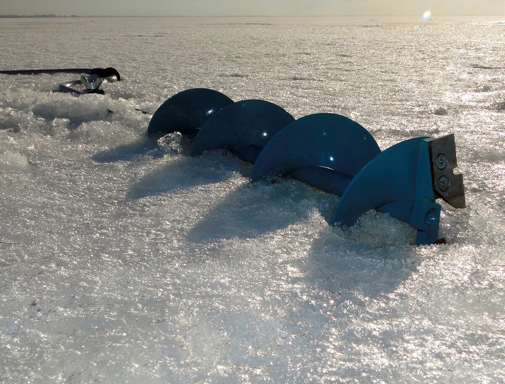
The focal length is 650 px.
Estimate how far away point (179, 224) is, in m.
0.637
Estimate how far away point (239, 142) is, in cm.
83.4
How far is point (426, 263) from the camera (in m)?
0.559
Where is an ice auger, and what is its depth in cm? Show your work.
Position in the image: (324, 156)
Edges: (160, 108), (463, 199)
Apparent size = √((463 − 160)² + (199 − 108)²) = 316 px
Actual size ≈ 34.0 cm
Depth = focal length × actual size / apparent size = 650 × 34.0 / 316 = 69.9 cm
